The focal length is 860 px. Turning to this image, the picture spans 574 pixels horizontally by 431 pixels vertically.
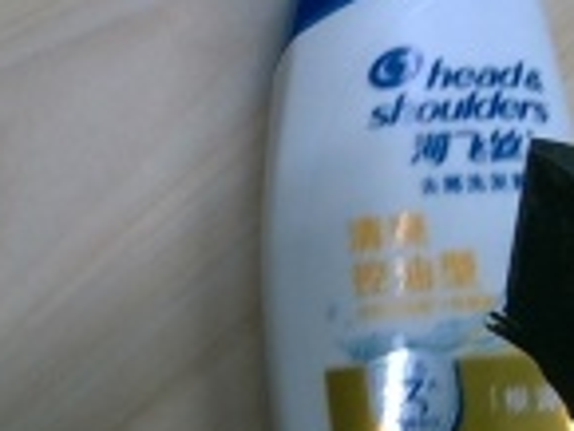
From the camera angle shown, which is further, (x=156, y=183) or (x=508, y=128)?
(x=156, y=183)

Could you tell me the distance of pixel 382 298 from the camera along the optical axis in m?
0.15

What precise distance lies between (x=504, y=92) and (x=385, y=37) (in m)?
0.02

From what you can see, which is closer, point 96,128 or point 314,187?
point 314,187

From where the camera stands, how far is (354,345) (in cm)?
14.5

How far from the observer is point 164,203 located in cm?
17.5

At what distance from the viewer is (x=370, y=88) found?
0.512 feet

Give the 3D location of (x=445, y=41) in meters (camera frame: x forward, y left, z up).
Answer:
(0.159, -0.028, 0.032)

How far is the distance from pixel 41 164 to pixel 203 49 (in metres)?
0.04

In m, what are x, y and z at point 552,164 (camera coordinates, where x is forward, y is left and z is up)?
(0.096, -0.028, 0.006)

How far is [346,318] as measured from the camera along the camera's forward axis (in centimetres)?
14.6

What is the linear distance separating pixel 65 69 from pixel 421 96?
7.6cm

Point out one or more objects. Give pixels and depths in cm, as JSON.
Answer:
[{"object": "shampoo bottle", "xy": [421, 258], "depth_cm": 14.7}]

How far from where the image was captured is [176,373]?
0.17m

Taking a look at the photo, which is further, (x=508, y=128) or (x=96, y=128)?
(x=96, y=128)

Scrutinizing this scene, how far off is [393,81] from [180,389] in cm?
7.0

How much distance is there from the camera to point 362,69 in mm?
158

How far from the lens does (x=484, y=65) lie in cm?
15.9
